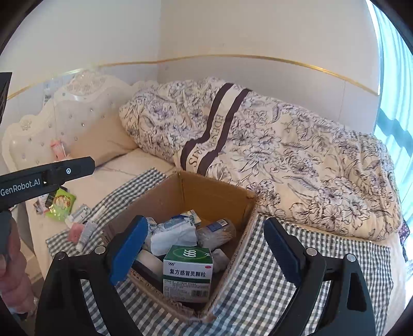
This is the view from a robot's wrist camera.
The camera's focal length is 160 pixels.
the point at x=167, y=88 camera range - 33.3 inches
the cardboard box located at x=219, y=191 depth value - 15.2 inches
direct distance the point at x=240, y=130–the cardboard box located at x=219, y=191 - 16.4 inches
direct distance the point at x=174, y=46–the point at x=136, y=151 - 46.2 inches
farther of the point at x=180, y=292 and the point at x=136, y=151 - the point at x=136, y=151
closest between the point at x=198, y=239 and the point at x=174, y=46 - the point at x=198, y=239
farther from viewpoint the point at x=189, y=272 vs the point at x=240, y=130 - the point at x=240, y=130
